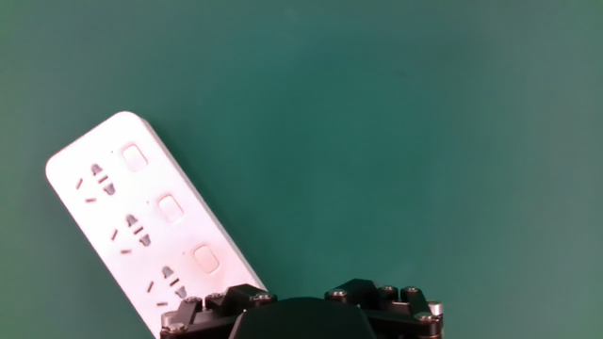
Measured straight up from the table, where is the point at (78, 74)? approx. 0 centimetres
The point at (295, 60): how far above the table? approx. 0 centimetres
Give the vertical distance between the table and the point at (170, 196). approx. 2 centimetres
